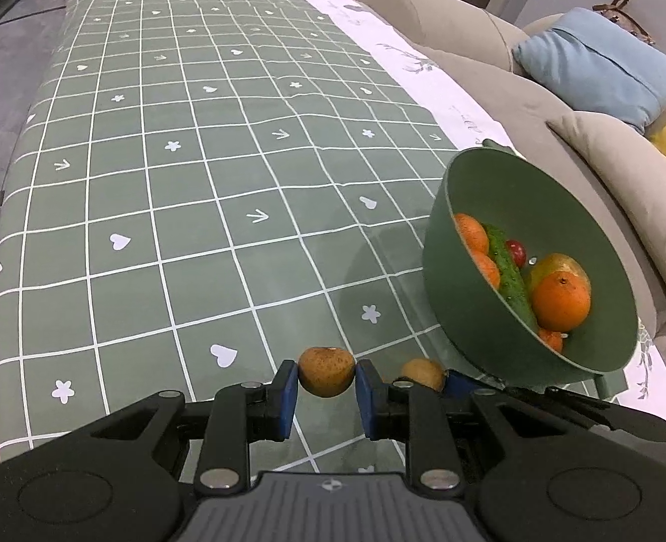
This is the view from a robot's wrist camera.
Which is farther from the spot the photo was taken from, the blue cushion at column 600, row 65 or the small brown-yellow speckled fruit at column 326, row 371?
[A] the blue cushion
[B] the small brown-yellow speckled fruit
A

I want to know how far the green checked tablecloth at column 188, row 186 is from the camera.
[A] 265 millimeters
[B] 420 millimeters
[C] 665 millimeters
A

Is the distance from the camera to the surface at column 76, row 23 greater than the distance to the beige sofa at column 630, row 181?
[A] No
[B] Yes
A

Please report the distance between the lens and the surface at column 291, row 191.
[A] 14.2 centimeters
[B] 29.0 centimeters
B

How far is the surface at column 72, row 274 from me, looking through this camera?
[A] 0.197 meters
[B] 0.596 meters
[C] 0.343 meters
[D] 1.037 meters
A

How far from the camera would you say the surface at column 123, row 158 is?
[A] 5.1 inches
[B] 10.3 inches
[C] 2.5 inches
B

